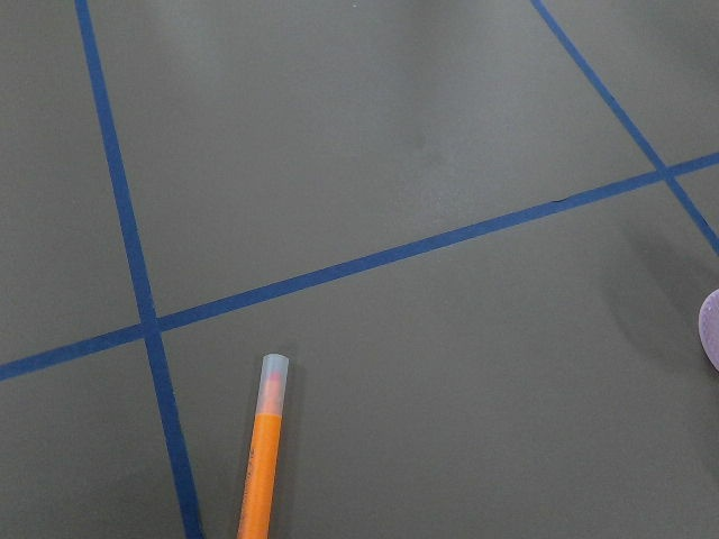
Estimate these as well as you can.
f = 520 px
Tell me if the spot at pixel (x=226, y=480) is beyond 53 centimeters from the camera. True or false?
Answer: false
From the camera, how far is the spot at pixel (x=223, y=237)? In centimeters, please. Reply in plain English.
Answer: It's 36.0 centimeters away.
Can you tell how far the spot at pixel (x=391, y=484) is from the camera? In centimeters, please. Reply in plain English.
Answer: Around 30.0 centimeters.
